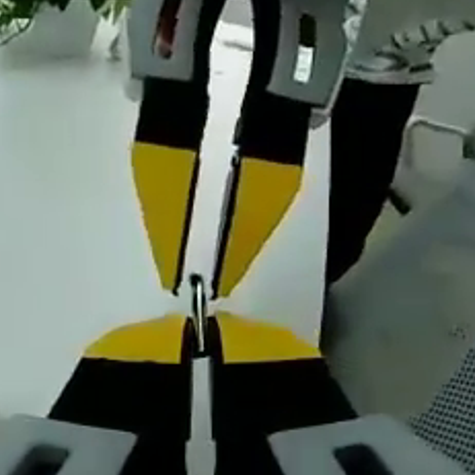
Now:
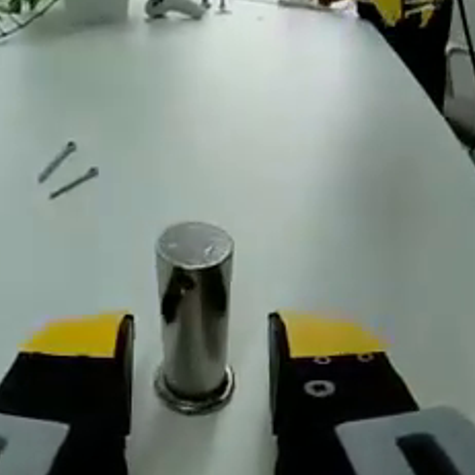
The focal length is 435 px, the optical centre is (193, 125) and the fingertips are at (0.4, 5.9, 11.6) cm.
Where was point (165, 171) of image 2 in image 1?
[54, 255]
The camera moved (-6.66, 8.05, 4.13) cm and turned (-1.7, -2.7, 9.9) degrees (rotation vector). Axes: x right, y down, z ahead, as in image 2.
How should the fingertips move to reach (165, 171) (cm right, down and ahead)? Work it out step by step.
Match in image 1: (54, 255)
Lens distortion: too large to triangulate
Depth by eye ≈ 27.6 cm
Right of the camera = (x − centre x) × depth / focal length = (165 − 193) × 27.6 / 435 = -1.8 cm
Down from the camera = (y − centre y) × depth / focal length = (171 − 125) × 27.6 / 435 = 2.9 cm
Offset = (right, down, depth) − fingertips = (-1.8, 2.9, 27.6) − (0.4, 5.9, 11.6) = (-2.2, -3.0, 16.0) cm
Between the fingers? no
